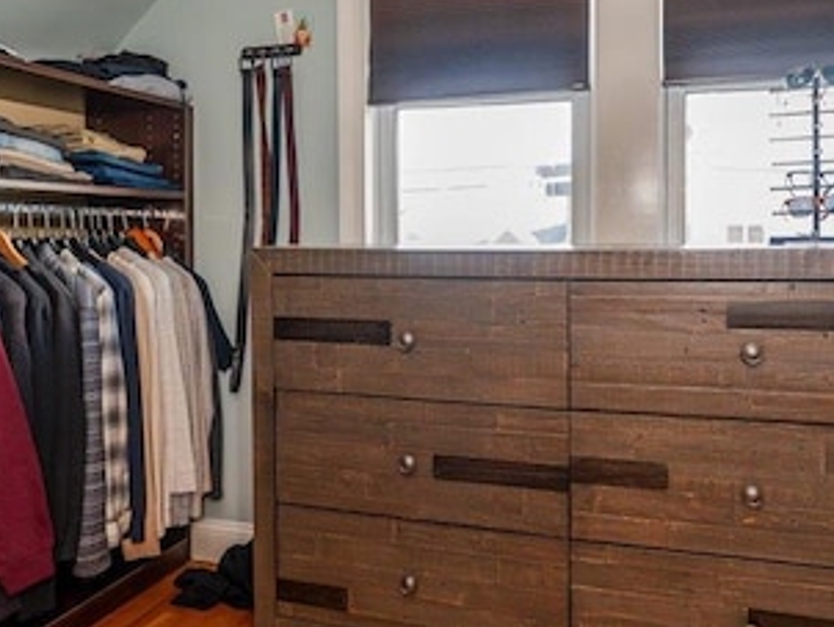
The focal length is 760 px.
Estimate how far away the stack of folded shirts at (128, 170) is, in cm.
221.5
